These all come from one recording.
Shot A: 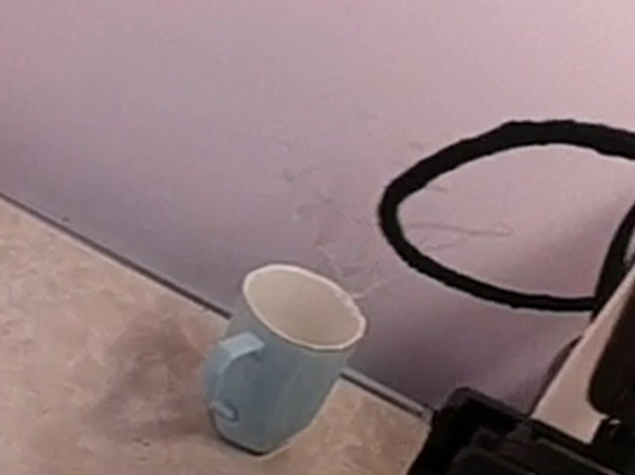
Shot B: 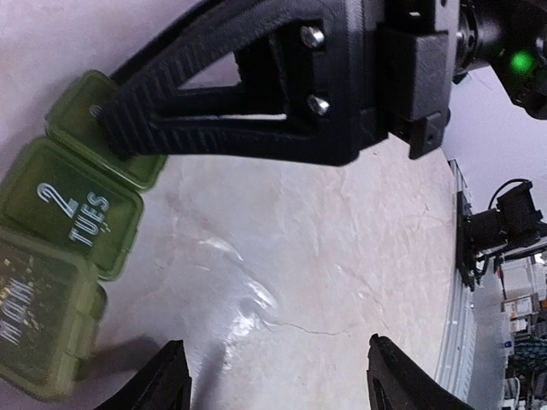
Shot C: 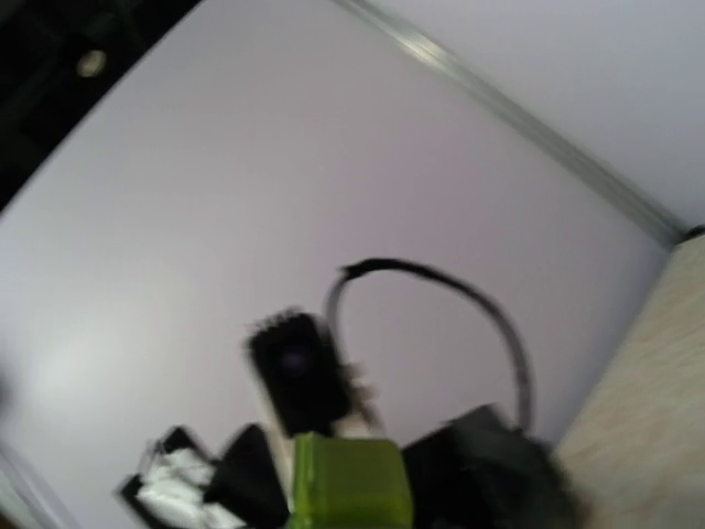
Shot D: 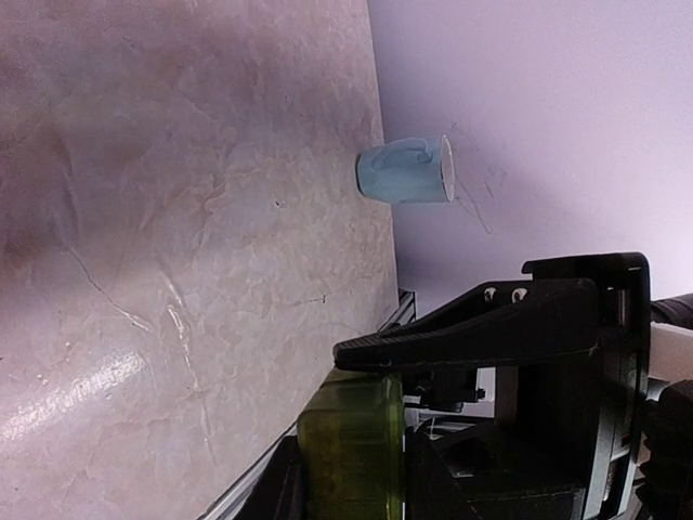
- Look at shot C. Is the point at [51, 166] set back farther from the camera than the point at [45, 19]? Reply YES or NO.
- NO.
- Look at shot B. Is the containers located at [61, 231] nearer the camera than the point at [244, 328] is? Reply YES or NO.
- YES.
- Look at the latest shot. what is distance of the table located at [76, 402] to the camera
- 15.1 cm.
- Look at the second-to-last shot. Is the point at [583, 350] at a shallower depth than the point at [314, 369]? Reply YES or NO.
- NO.
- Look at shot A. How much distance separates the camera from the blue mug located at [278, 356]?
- 49.8 cm.
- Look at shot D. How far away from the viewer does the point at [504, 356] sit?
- 9.7 cm.
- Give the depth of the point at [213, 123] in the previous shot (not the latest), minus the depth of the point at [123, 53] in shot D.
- 73.6 cm.
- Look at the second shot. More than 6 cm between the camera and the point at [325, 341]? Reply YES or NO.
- YES.
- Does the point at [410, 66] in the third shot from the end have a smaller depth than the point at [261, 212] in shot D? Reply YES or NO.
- YES.
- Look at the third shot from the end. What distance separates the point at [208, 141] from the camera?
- 8.4 cm.
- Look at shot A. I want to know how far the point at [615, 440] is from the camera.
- 21.4 cm.
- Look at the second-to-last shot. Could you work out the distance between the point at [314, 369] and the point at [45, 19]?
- 284.7 cm.
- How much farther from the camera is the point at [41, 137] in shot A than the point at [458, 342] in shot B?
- 46.2 cm.
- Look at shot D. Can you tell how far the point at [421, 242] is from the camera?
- 66.8 cm.
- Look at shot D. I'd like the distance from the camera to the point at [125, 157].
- 18.3 cm.
